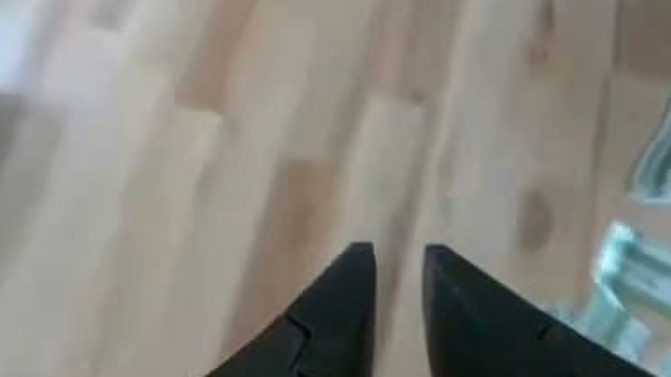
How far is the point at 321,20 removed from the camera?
37.0 centimetres

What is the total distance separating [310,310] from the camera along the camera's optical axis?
0.077 meters

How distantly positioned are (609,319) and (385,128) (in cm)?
15.9

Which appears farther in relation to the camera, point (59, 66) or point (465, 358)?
point (59, 66)

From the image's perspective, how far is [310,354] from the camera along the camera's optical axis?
65 millimetres

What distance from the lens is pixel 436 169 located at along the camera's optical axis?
0.330m

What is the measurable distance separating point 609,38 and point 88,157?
0.328 metres

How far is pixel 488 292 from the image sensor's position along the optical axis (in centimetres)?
8.5

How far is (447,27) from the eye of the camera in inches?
14.04

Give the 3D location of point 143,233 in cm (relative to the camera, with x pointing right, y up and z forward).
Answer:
(-11.3, -2.7, 34.3)

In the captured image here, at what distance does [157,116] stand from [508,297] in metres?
0.320

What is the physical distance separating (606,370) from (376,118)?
0.290 meters

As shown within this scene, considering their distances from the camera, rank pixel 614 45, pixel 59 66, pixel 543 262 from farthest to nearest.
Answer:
pixel 59 66 > pixel 614 45 > pixel 543 262

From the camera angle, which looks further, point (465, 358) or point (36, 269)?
point (36, 269)

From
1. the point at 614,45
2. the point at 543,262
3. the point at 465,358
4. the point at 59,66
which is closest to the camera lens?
the point at 465,358

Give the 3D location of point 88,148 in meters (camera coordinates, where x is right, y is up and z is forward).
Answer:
(-0.155, 0.025, 0.365)

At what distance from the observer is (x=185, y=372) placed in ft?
1.034

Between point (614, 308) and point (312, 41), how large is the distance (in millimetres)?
234

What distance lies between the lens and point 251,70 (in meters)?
0.366

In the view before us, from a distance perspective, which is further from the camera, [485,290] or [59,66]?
[59,66]

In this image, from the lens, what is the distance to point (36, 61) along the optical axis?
1.281 ft

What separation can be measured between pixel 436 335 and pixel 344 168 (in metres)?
0.248

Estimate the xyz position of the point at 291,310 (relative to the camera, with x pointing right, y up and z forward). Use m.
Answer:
(-0.006, -0.016, 0.078)
